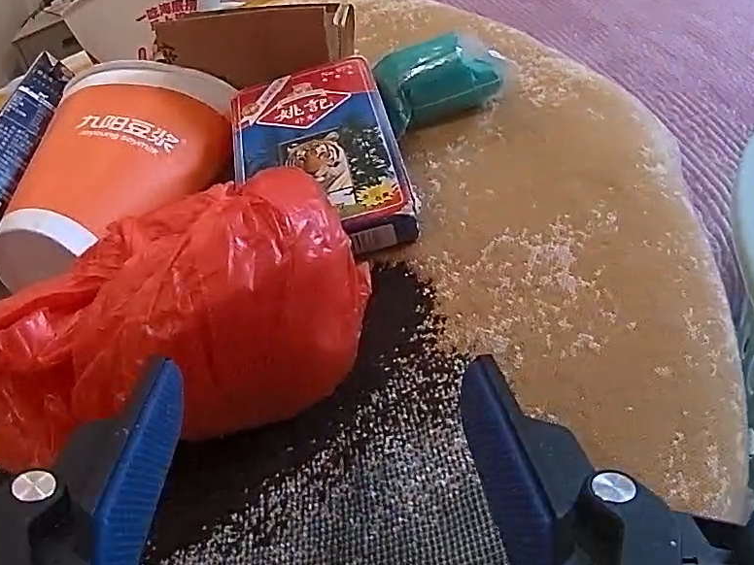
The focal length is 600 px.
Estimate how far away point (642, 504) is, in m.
0.068
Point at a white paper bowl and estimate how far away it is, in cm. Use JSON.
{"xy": [154, 4], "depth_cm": 28.1}
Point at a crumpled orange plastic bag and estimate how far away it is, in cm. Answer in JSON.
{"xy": [184, 305], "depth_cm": 12.6}
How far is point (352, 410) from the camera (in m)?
0.160
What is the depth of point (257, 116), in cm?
23.4
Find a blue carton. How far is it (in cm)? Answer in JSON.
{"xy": [4, 169], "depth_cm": 23.6}
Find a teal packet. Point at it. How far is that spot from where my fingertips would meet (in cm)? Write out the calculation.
Where the fingertips would meet: pixel (333, 390), depth ~ 12.9 cm
Teal packet: pixel (441, 82), depth ~ 23.7 cm
Ahead = object depth - fingertip depth = 23.7 - 12.9 = 10.8 cm
Right of the fingertips ~ 4.5 cm
Down from the fingertips ~ -9.5 cm
Straight-line distance = sqrt(ahead**2 + right**2 + down**2) = sqrt(10.8**2 + 4.5**2 + (-9.5)**2) = 15.1 cm
